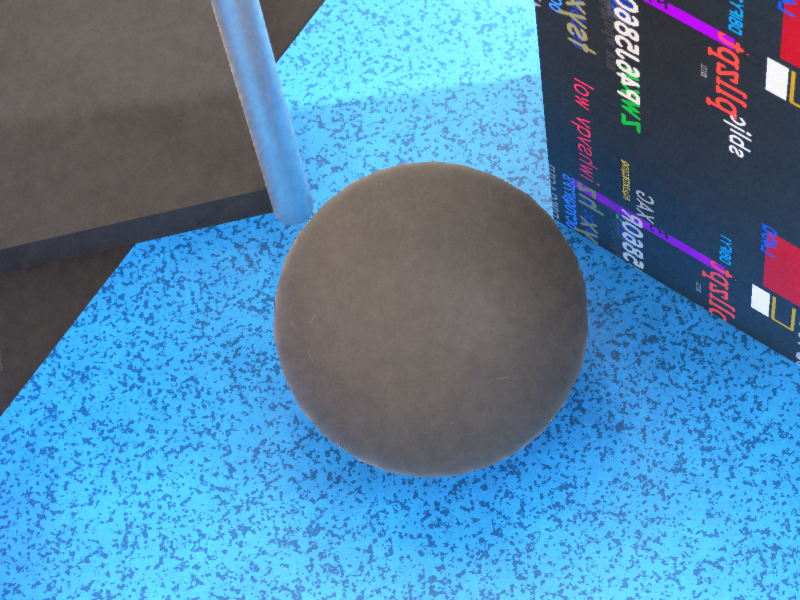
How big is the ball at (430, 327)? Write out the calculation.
Real size: about 6.5 cm
Opposite edges: (420, 162), (440, 476)
Size in the image = sqrt((440 - 420)^2 + (476 - 162)^2) = 315 px
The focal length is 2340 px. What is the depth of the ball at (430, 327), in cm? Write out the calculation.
Depth = focal length * real size / size in the image = 2340 * 6.5 / 315 = 48.3 cm
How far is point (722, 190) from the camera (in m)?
0.475
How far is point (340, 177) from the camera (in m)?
0.553
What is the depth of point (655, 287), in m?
0.531
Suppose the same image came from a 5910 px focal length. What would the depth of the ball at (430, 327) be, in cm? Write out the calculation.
Depth = focal length * real size / size in the image = 5910 * 6.5 / 315 = 122.0 cm
